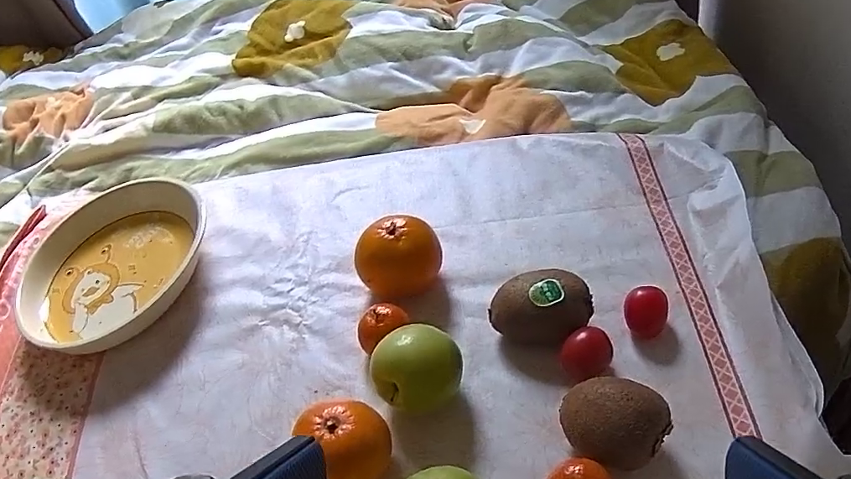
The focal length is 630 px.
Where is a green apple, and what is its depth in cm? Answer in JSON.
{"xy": [416, 362], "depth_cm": 35.1}
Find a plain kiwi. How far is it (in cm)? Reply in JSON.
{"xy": [616, 423], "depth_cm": 32.9}
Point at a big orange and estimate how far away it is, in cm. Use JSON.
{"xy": [350, 430], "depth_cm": 32.6}
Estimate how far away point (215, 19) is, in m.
1.14
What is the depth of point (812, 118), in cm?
107.0
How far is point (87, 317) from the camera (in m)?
0.43
